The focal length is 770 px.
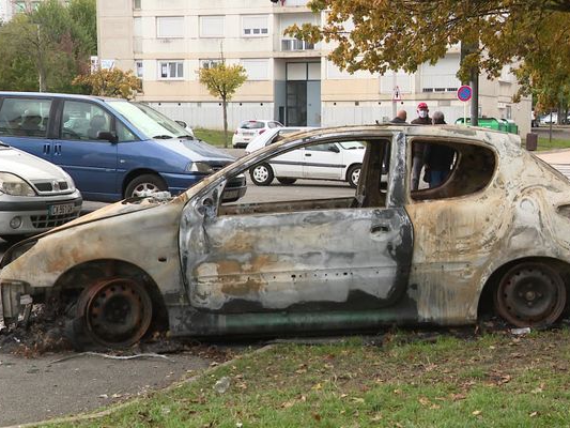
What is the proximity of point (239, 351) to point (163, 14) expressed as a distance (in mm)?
59353

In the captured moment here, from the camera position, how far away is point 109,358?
5.65 metres

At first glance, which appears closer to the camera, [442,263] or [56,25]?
[442,263]

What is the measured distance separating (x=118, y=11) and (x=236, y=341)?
61.3 m

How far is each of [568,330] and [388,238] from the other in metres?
1.57

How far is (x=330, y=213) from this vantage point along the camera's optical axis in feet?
18.9

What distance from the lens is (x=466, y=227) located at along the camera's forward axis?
18.9 ft

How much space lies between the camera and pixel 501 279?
5.91 meters

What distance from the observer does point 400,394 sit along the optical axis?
4316 mm

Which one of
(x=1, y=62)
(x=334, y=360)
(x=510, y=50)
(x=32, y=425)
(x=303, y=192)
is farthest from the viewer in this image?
(x=1, y=62)

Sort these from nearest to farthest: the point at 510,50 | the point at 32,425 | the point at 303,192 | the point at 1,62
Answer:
the point at 32,425
the point at 510,50
the point at 303,192
the point at 1,62

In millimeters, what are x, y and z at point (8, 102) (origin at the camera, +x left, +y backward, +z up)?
(4370, -12106, 1763)

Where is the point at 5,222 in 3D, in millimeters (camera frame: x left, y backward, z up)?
(3318, -9123, -95)

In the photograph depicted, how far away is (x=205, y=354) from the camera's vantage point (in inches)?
227

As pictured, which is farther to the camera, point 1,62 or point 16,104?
point 1,62

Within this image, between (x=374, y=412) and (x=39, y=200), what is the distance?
6432 mm

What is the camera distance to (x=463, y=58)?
43.8 ft

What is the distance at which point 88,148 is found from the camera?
38.5 ft

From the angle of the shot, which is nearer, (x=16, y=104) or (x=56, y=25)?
(x=16, y=104)

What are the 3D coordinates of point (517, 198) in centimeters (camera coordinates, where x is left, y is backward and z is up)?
(-177, -582, 12)

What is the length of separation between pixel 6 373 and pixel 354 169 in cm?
1473

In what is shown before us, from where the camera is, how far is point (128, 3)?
62.6 metres

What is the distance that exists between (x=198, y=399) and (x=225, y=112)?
148ft
